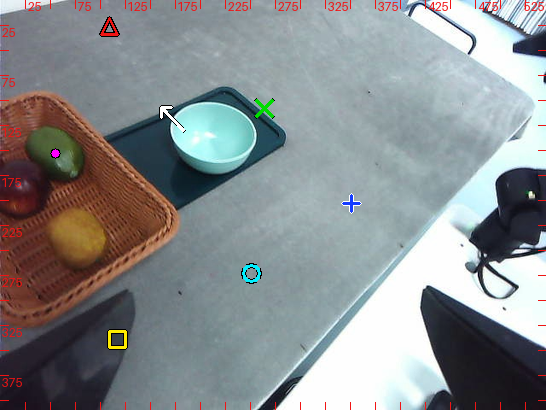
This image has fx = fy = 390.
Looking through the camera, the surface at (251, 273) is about 49.5 cm away.
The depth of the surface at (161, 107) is 63.8 cm.
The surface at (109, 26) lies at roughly 73.2 cm from the camera.
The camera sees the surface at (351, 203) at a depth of 59.9 cm.
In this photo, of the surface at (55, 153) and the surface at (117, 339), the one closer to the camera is the surface at (117, 339).
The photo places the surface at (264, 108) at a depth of 68.9 cm.
